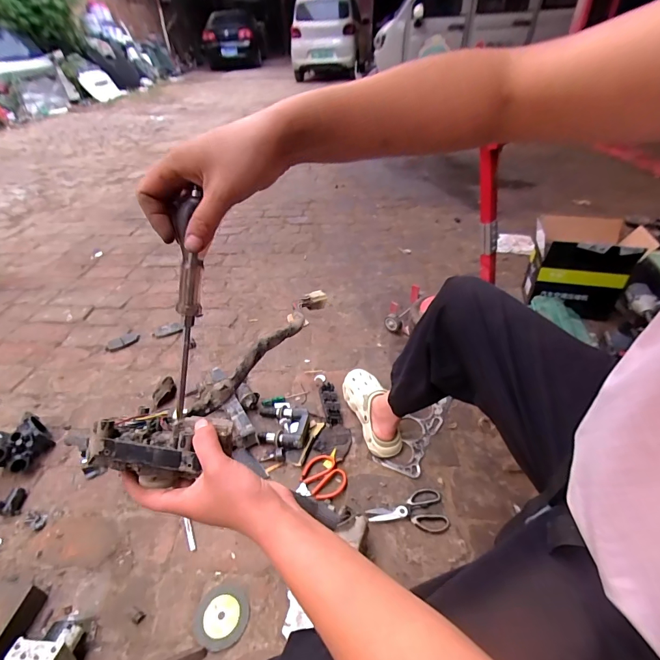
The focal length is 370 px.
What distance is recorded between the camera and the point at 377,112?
0.321 metres

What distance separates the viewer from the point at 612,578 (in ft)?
0.995

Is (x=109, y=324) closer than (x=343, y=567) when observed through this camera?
No

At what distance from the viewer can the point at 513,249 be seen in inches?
72.37

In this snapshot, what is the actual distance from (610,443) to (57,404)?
52.15 inches

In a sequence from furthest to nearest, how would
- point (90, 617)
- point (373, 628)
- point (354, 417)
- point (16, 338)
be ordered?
point (16, 338), point (354, 417), point (90, 617), point (373, 628)

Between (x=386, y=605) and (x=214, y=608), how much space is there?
24.71 inches

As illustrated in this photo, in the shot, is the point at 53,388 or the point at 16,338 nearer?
the point at 53,388

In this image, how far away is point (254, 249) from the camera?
2.011m

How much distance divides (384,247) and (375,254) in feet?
0.239

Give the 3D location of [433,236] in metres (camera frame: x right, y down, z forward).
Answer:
(0.543, -0.492, 1.963)

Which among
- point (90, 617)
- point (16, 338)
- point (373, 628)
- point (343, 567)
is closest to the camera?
point (373, 628)

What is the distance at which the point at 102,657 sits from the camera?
677 millimetres

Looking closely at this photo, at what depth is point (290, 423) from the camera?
1.035m

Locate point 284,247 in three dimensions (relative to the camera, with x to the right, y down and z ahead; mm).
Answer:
(-238, -433, 1959)

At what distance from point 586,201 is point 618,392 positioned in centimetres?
260.5

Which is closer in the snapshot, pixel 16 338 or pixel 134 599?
pixel 134 599

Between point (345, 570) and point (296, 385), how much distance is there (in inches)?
35.69

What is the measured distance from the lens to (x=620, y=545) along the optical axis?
0.966 ft

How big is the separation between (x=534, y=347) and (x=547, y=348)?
0.018 metres

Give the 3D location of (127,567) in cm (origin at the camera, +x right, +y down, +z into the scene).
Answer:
(-42.7, 50.1, 78.5)

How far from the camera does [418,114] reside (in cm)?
32.7

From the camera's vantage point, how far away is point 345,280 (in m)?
1.565
